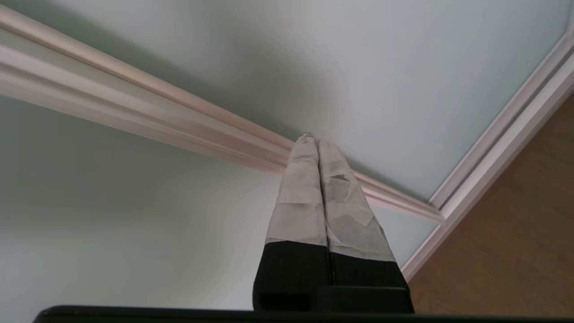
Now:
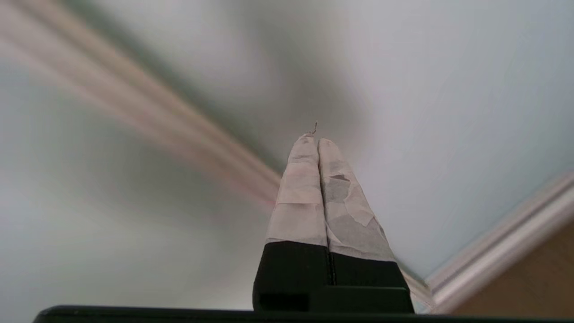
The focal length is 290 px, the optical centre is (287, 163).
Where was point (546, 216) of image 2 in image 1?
[523, 120]
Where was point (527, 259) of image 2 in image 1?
[511, 167]
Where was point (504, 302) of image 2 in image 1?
[497, 214]
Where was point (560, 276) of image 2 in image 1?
[544, 175]
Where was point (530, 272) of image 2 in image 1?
[516, 179]
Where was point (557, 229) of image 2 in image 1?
[536, 130]
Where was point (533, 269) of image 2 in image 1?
[519, 176]
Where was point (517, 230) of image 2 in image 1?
[498, 142]
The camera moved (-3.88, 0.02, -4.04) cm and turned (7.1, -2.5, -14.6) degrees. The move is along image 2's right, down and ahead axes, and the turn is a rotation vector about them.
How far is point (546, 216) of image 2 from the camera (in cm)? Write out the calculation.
Match in image 1: (523, 120)
Lens distortion: small
Corrected for the turn = (523, 120) rotated by (-7.1, 2.5, 14.6) degrees = (544, 220)
Shift in y = 220 - 216 = 4 px, too small to triangulate
Depth: about 57.9 cm
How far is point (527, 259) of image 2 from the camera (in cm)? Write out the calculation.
Match in image 1: (511, 167)
Lens distortion: small
Corrected for the turn = (511, 167) rotated by (-7.1, 2.5, 14.6) degrees = (524, 265)
Shift in y = 265 - 259 = 6 px, too small to triangulate
Depth: about 60.0 cm
